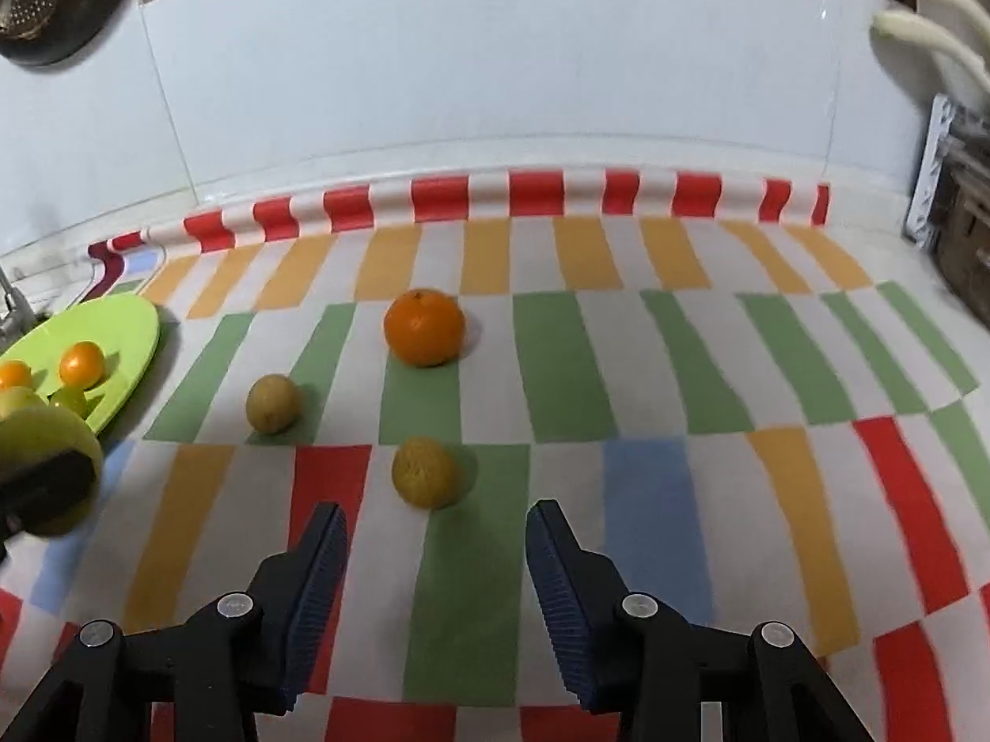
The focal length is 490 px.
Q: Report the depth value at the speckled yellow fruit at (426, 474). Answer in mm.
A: about 179 millimeters
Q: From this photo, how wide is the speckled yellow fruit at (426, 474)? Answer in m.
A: about 0.025 meters
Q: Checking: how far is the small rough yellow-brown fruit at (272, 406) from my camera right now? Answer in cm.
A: about 21.7 centimeters
